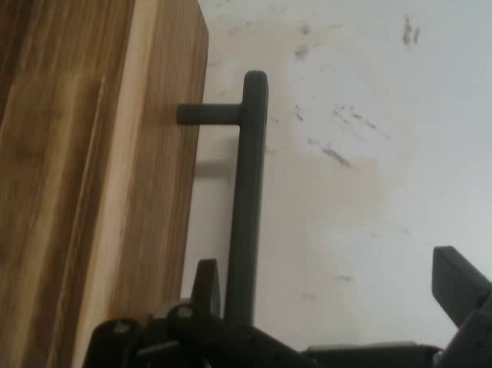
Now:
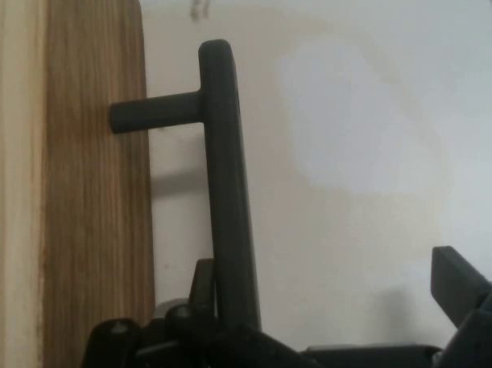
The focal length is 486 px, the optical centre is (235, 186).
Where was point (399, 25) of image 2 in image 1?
out of view
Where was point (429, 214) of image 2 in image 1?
out of view
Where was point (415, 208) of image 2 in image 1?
out of view
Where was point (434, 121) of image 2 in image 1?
out of view
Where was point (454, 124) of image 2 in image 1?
out of view
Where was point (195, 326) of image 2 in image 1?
on the gripper
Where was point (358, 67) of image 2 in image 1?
out of view
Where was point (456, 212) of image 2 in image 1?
out of view
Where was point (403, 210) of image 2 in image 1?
out of view
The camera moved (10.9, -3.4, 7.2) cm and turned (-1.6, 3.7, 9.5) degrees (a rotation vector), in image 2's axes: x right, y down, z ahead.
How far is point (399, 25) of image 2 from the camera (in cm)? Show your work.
Same point in image 1: out of view, so can't triangulate
Estimated depth ≈ 27.4 cm
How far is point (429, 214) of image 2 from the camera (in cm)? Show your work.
Same point in image 1: out of view, so can't triangulate
Estimated depth ≈ 24.3 cm
